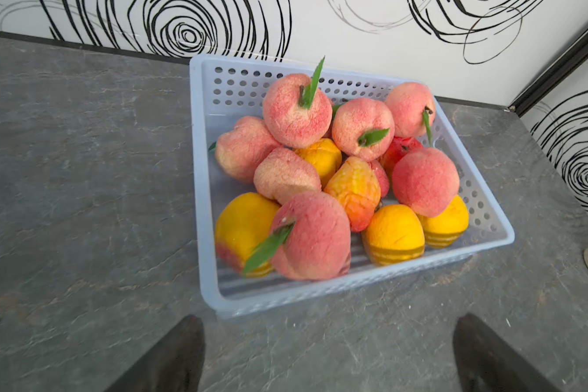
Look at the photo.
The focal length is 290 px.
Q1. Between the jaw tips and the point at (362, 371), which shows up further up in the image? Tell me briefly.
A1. In the image, the jaw tips appear further up.

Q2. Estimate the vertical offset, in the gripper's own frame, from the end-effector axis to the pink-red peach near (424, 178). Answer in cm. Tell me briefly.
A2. Shift 7.1 centimeters down.

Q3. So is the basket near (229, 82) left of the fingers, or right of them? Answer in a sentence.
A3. Compared with the jaws, the basket near (229, 82) is off to the left.

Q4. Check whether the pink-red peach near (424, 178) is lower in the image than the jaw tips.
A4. No.

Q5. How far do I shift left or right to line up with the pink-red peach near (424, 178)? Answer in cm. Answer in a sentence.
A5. To be in line with the pink-red peach near (424, 178), the fingertips should slide 10.4 centimeters to the right.

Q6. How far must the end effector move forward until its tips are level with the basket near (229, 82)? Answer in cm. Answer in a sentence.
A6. The basket near (229, 82) lies ahead of the gripper tips, along the gripper axis, by 29.8 centimeters.

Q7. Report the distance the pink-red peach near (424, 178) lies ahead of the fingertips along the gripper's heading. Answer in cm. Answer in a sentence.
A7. Moving straight along its axis, the tool tip reaches the level of the pink-red peach near (424, 178) after 21.0 centimeters.

